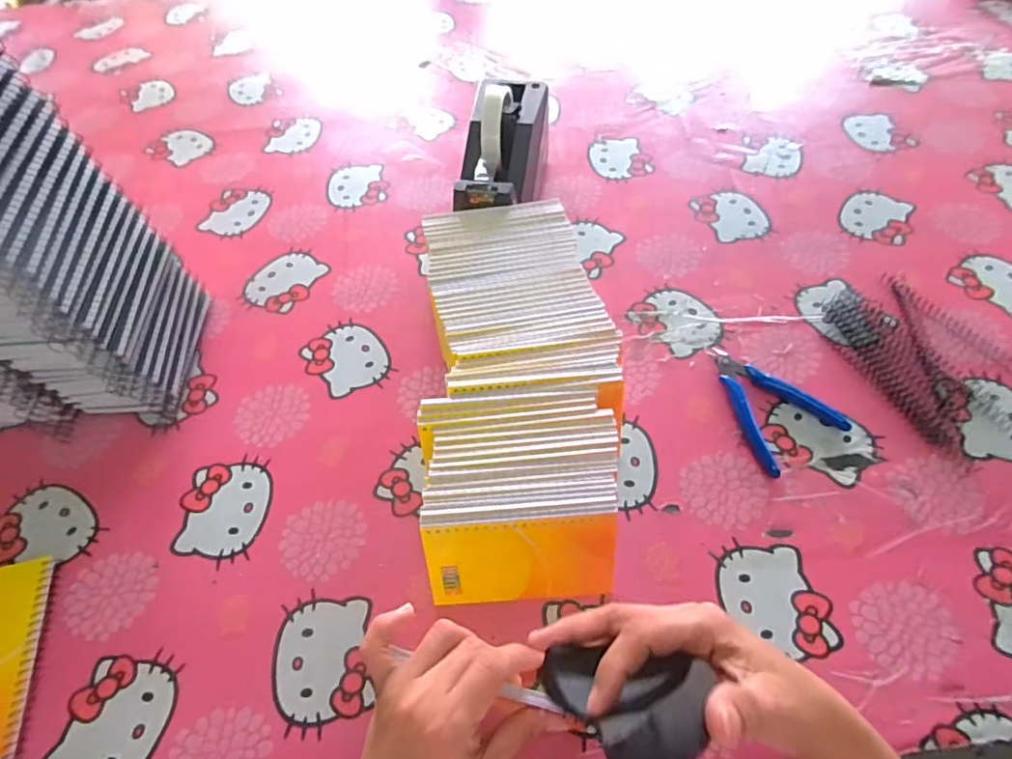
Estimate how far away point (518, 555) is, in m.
0.38
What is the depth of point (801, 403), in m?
0.47
